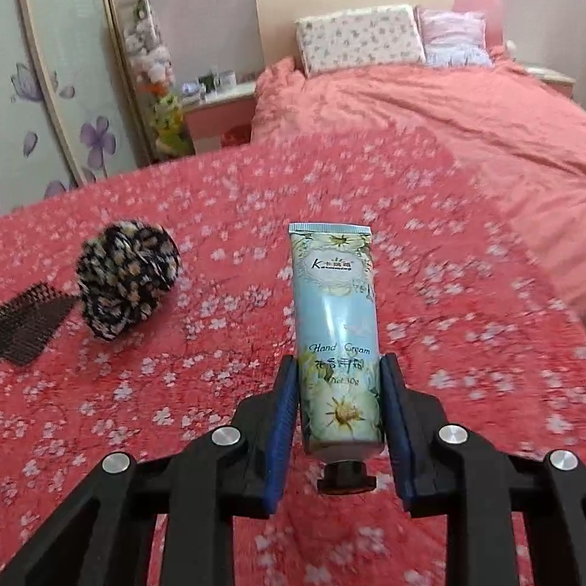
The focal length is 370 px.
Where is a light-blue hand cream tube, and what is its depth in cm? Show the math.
Pixel: (337, 328)
Edge pixels: (296, 360), (379, 355)
Apparent size = √((379 − 296)² + (360 − 355)²) = 83 px
Actual size ≈ 2.4 cm
Depth = focal length × actual size ÷ apparent size = 370 × 2.4 ÷ 83 = 10.7 cm
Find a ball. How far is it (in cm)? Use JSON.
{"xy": [126, 277], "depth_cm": 19.2}
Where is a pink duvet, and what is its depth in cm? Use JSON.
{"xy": [552, 166], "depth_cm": 86.5}
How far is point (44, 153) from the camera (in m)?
1.070
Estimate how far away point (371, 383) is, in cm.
9.6
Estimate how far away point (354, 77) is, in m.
1.565
